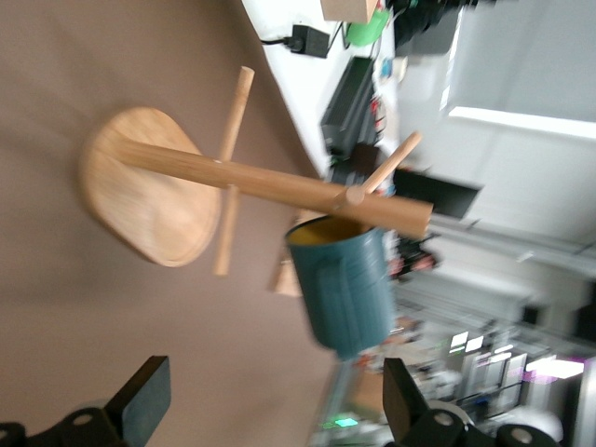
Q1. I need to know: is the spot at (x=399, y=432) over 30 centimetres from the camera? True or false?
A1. False

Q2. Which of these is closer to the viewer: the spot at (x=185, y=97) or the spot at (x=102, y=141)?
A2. Should be the spot at (x=102, y=141).

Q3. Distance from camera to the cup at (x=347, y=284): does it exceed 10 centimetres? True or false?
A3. True

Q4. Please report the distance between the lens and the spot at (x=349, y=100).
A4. The spot at (x=349, y=100) sits about 85.3 centimetres away.

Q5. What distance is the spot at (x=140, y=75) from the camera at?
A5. I'd say 34.8 centimetres.

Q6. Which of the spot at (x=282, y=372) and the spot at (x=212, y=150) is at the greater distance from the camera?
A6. The spot at (x=282, y=372).

